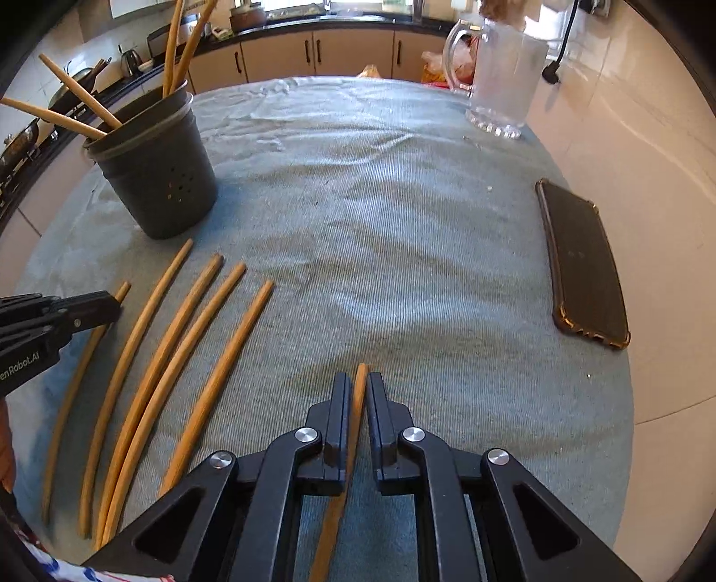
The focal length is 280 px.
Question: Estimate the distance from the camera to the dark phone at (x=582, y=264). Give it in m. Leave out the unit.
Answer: 0.153

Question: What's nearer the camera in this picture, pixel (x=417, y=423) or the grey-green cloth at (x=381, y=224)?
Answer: pixel (x=417, y=423)

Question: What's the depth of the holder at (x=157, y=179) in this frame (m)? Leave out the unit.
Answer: 0.128

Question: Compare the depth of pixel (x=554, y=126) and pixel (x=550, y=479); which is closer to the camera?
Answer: pixel (x=550, y=479)

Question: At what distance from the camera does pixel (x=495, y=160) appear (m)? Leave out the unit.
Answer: 0.219

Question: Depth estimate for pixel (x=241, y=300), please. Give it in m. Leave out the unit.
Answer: 0.148

